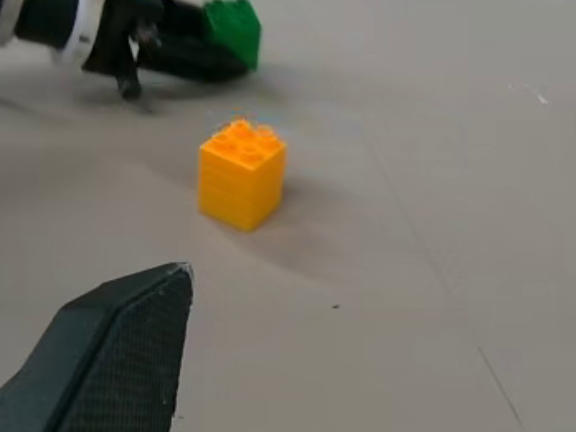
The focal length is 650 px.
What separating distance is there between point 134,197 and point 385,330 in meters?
0.15

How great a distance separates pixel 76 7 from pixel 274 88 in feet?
0.48

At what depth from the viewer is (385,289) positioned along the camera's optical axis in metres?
0.32

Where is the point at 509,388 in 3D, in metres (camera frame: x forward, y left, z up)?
(0.273, -0.096, -0.075)

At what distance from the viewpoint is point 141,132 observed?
399 mm

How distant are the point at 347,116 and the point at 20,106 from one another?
0.673ft

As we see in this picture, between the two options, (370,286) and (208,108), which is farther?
(208,108)

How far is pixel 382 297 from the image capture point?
0.31m

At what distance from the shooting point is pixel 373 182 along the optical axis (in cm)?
38.9

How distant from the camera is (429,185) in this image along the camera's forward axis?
15.57 inches

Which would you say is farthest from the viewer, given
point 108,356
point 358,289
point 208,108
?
point 208,108

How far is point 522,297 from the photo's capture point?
0.32 m

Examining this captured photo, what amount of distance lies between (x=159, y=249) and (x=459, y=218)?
0.17 meters

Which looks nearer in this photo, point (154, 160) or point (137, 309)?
point (137, 309)

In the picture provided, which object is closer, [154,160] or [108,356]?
[108,356]

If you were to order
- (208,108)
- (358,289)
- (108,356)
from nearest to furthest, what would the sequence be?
(108,356) → (358,289) → (208,108)

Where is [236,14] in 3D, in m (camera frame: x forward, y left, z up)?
(0.432, 0.033, 0.133)

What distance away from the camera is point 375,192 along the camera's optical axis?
0.38m

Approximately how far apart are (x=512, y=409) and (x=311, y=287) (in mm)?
106

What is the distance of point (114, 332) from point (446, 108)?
0.45 meters

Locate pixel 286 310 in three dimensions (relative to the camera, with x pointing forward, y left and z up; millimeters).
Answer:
(298, 0, -43)

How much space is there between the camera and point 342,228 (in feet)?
1.15

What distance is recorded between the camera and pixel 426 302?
0.31m
